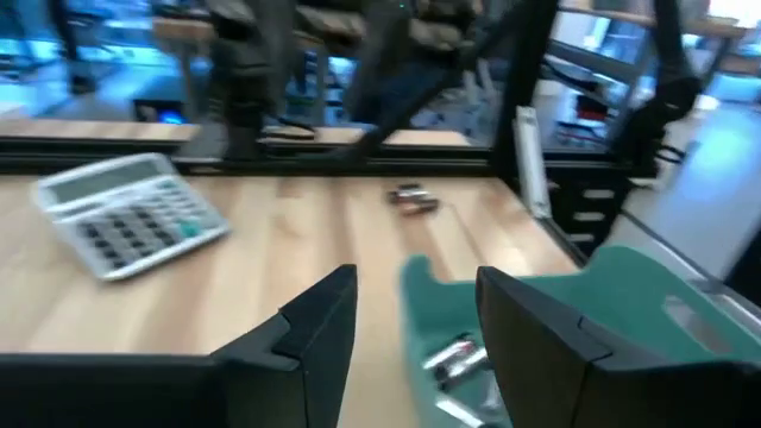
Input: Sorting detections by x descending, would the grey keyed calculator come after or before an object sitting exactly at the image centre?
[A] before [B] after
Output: B
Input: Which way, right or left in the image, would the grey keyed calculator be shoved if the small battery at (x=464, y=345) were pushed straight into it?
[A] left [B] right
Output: A
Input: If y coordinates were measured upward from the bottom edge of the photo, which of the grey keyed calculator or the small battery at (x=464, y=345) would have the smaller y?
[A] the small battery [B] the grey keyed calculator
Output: A
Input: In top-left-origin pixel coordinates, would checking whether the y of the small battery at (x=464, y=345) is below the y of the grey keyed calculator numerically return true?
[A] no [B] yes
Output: A
